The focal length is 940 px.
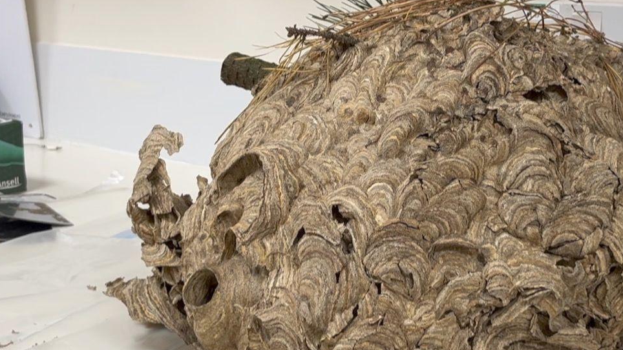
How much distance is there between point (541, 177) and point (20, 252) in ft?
2.55

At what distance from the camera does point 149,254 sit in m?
0.90

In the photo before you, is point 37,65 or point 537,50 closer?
point 537,50

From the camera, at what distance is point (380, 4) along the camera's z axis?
1.04 meters

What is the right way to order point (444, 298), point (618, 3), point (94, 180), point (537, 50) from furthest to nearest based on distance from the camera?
point (94, 180), point (618, 3), point (537, 50), point (444, 298)

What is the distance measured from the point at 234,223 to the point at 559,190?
0.29 m

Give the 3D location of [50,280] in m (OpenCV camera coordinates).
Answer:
(-0.32, 0.13, 1.18)

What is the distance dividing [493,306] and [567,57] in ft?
0.93

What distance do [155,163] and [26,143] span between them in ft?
3.89

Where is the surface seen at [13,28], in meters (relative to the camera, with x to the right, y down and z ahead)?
(-0.62, -0.31, 1.97)

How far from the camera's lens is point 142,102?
181 centimetres

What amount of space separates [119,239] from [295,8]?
0.50 m

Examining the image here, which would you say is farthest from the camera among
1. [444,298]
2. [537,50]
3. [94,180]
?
[94,180]

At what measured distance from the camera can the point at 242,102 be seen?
164 cm

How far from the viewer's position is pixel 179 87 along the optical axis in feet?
5.70

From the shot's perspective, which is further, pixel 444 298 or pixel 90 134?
pixel 90 134

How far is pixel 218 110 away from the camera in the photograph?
66.0 inches

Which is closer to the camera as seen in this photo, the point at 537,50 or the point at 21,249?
the point at 537,50

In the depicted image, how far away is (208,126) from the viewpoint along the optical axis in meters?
1.69

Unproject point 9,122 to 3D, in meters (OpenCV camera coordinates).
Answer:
(-0.50, -0.09, 1.59)

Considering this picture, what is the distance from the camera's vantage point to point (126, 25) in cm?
184

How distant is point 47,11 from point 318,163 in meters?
1.31

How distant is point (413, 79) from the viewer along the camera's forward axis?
87cm
